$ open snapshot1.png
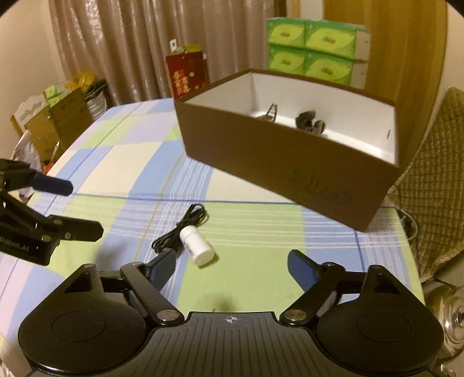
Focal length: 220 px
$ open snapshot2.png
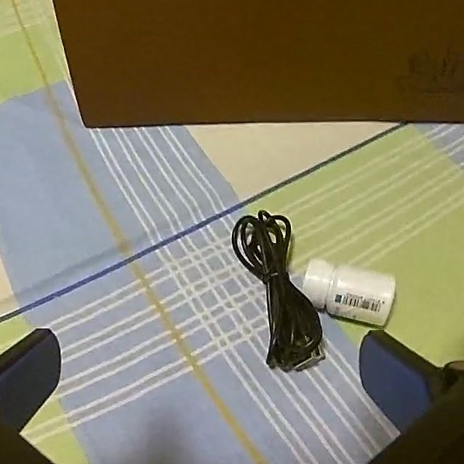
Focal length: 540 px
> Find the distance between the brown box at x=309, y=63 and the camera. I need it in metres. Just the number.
0.325
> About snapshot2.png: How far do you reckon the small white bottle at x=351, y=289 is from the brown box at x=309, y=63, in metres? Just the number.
0.145
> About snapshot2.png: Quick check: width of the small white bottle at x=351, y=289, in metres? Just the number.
0.026
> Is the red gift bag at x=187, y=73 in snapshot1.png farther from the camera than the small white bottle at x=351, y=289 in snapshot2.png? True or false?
true
